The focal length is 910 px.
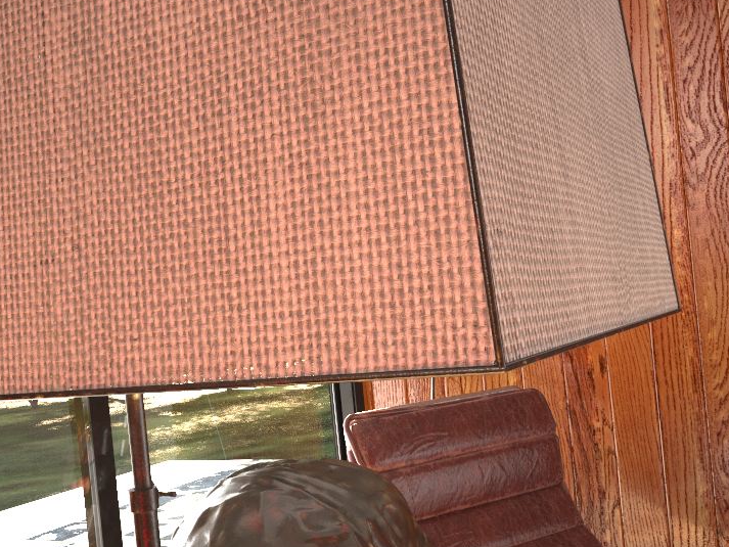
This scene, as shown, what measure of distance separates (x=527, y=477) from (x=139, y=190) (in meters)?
1.93

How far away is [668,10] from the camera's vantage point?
2355 millimetres

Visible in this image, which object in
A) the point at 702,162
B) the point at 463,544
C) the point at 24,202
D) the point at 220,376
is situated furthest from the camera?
the point at 702,162

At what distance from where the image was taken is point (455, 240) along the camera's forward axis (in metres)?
0.24

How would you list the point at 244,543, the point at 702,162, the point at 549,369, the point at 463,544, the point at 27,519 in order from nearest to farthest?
the point at 244,543 < the point at 27,519 < the point at 463,544 < the point at 702,162 < the point at 549,369

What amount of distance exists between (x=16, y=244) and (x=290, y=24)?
13 cm

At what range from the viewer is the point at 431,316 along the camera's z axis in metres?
0.24

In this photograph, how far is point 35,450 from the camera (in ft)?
5.36

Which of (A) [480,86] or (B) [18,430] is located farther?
(B) [18,430]

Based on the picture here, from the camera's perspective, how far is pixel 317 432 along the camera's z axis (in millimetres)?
2616

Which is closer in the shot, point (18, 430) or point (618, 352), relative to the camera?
point (18, 430)

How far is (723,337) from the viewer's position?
7.54ft

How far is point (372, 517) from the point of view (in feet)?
1.25

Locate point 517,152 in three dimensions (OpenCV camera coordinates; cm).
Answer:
(5, -4, 28)

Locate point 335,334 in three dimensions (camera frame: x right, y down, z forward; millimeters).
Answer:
(-8, 17, 254)

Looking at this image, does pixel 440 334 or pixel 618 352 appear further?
pixel 618 352

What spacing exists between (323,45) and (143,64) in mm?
66

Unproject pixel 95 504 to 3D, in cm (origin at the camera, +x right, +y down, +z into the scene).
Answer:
(-53, 45, 175)

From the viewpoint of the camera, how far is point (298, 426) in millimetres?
2525

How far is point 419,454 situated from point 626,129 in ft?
5.10

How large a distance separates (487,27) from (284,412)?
7.42 ft

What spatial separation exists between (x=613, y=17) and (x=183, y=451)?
176cm

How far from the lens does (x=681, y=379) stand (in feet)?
7.69
